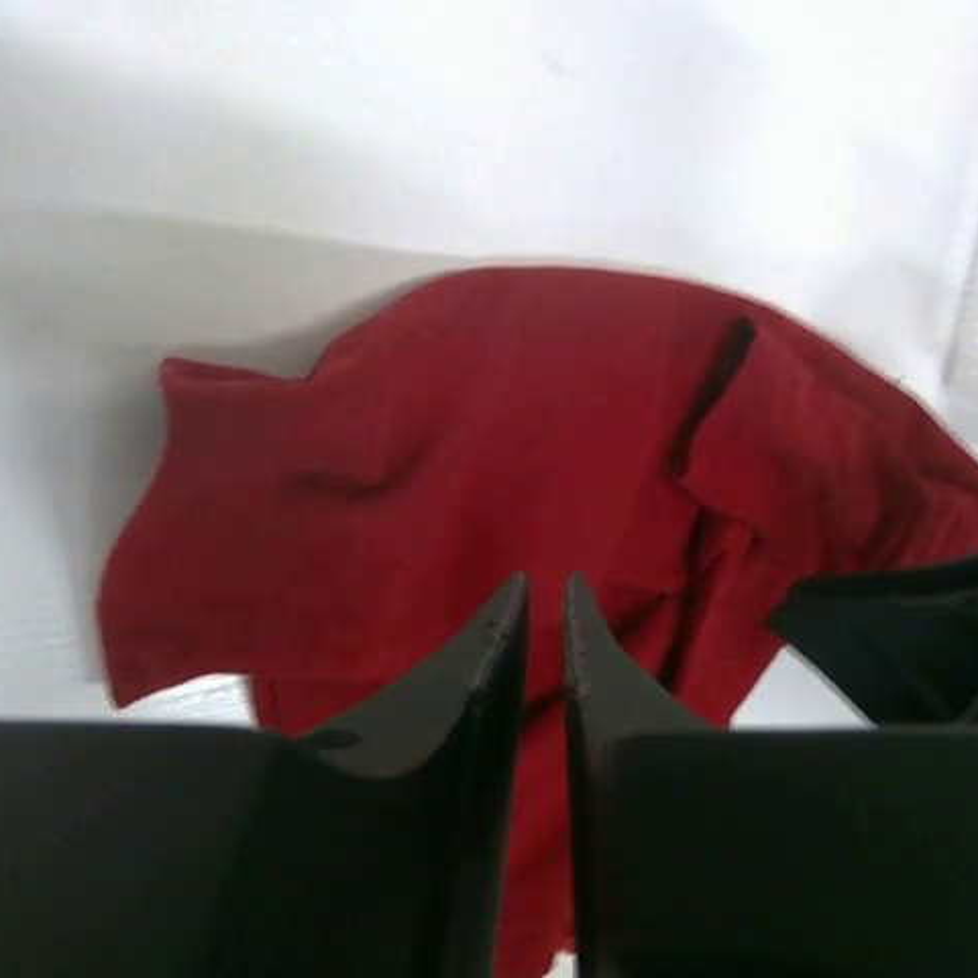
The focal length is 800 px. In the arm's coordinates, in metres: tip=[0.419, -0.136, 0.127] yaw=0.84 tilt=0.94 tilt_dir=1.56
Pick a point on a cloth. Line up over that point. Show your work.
Cloth: pixel (640, 432)
Spot straight below the gripper: (302, 479)
Offset right in the image ≈ 0.134 m
Offset up in the image ≈ -0.010 m (measured parallel to the ground, though from here the point appears above the landing spot)
Image right, in the arm's axes = (cos(yaw), sin(yaw)) = (cos(0.84), sin(0.84)) = (0.667, 0.745)
Image up, in the arm's axes = (-sin(yaw), cos(yaw)) = (-0.745, 0.667)
Move = offset right × image right + offset up × image up = 0.134 × (0.667, 0.745) + (-0.010) × (-0.745, 0.667) = (0.097, 0.093) m
Target = tip + move = (0.419, -0.136) + (0.097, 0.093) = (0.516, -0.043) m
Distance to move = √(0.097² + 0.093²) = 0.134 m
Lined up already (within 0.02 m)? 0.134 ≥ 0.02, so no
